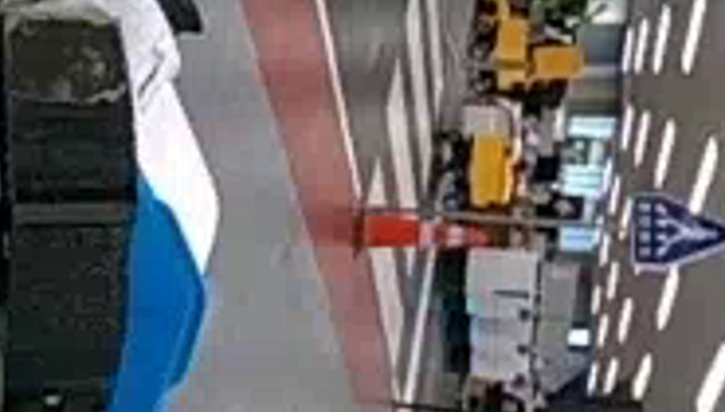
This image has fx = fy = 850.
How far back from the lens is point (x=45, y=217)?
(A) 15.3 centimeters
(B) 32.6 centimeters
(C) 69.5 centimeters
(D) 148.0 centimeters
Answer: A
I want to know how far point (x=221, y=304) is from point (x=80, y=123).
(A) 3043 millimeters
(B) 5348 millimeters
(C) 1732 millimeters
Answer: A
